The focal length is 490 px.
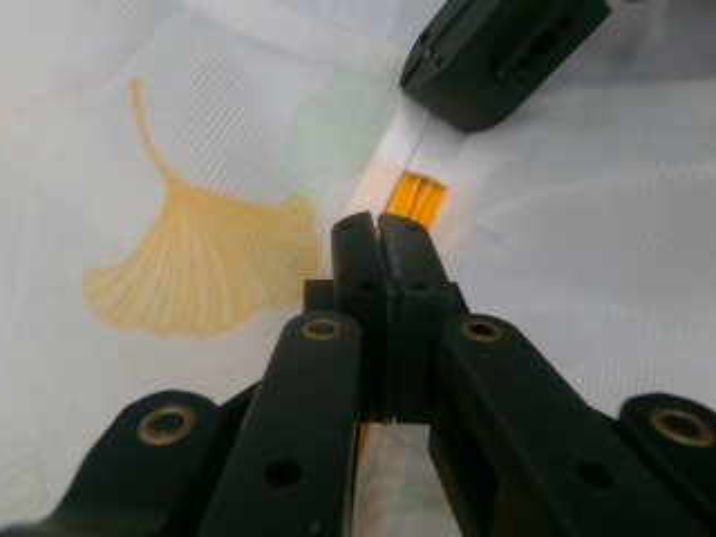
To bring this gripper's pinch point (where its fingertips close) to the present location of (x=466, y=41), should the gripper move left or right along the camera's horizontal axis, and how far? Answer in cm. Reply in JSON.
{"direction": "right", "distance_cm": 2.1}

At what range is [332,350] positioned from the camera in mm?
61

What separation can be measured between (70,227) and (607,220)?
12.9 cm

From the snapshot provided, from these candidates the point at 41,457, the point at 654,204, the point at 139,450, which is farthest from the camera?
the point at 654,204

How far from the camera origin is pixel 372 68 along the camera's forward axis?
128mm

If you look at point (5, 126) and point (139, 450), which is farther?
point (5, 126)

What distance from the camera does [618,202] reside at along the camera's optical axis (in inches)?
4.72

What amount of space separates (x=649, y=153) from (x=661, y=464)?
0.318 feet

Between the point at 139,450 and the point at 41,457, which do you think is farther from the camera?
the point at 41,457

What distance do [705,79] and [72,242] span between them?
0.534ft

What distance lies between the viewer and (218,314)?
0.353 feet

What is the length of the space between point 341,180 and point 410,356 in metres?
0.06

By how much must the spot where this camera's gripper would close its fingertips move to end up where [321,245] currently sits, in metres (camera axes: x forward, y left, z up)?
(0.005, 0.010, 0.001)

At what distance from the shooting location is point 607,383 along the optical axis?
109mm

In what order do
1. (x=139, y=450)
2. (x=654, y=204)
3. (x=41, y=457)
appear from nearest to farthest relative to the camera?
(x=139, y=450) < (x=41, y=457) < (x=654, y=204)

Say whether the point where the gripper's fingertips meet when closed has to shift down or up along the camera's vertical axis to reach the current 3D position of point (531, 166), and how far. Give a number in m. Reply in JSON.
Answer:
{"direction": "up", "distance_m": 0.021}

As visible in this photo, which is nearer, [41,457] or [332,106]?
[41,457]

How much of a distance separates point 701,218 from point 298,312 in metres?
0.10

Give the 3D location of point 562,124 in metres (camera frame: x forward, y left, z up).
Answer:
(0.125, -0.052, 0.037)

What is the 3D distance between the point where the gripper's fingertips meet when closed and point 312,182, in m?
0.02

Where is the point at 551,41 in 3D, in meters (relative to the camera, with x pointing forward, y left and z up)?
(0.101, -0.040, 0.047)

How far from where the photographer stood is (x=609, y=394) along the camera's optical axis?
0.11 m

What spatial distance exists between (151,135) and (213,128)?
1.6 cm

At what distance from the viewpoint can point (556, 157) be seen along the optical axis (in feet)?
0.40

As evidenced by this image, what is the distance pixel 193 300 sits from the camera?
4.27 inches

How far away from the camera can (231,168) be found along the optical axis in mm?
118

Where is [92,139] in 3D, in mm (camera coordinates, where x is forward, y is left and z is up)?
(120, 67, 32)
